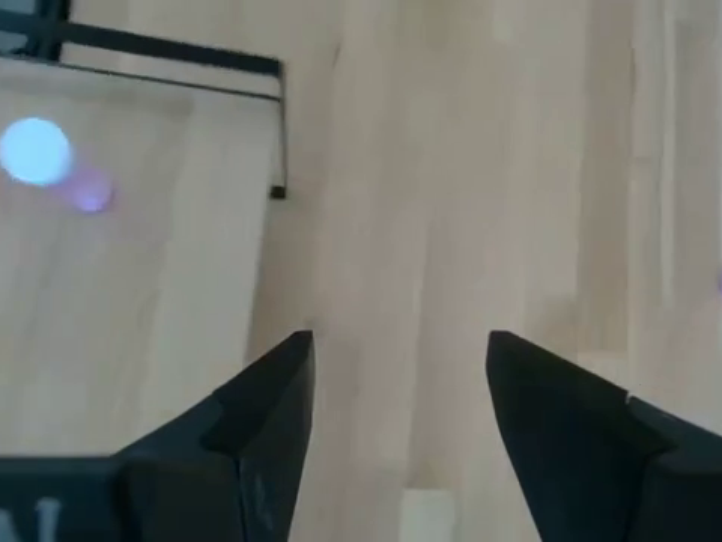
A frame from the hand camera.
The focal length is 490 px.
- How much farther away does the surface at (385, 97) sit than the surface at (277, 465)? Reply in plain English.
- Depth-wise, the surface at (385, 97) exceeds the surface at (277, 465) by 35.9 centimeters.
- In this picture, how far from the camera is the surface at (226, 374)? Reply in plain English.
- The surface at (226, 374) lies at roughly 24.8 centimeters from the camera.
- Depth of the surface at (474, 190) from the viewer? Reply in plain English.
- From the viewpoint of this photo, the surface at (474, 190) is 43.8 centimeters away.
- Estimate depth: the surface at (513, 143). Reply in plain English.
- The z-distance from the camera to the surface at (513, 143) is 44.9 centimeters.
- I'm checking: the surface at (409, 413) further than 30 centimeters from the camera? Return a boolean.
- True
